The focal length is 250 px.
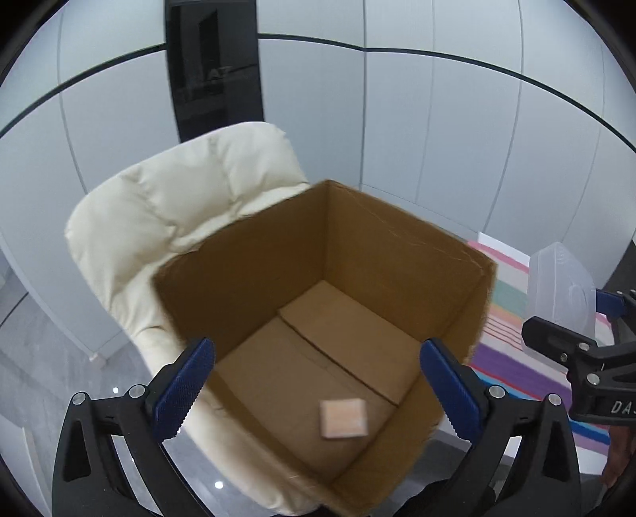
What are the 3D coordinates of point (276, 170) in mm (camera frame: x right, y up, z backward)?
(-84, 211, -488)

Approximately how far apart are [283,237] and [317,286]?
17.0cm

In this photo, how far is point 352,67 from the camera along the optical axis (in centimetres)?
101.4

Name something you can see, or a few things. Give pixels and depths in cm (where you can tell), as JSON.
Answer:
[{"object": "translucent plastic lid", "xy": [561, 294]}, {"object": "small pale packet", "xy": [343, 418], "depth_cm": 26.9}, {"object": "open cardboard box", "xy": [398, 239], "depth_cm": 33.2}, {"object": "cream padded chair", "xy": [159, 207], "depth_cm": 36.2}]

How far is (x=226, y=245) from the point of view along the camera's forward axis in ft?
0.897

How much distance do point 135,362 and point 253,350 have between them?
81.1 cm

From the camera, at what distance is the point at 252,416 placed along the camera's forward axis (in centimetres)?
30.1

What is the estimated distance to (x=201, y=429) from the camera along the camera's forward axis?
7.69 inches

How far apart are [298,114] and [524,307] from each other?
3.725ft

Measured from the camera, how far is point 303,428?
0.969 feet

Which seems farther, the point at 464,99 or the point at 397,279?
the point at 464,99

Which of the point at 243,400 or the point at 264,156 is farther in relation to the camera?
the point at 264,156

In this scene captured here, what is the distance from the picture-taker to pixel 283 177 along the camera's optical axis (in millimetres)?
500

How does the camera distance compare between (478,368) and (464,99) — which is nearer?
(478,368)

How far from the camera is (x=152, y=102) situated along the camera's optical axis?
511mm

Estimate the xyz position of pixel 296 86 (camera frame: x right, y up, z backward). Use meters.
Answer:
(-0.089, 0.823, -0.876)

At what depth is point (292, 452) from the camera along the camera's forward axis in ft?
0.880

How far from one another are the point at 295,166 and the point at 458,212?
1138mm
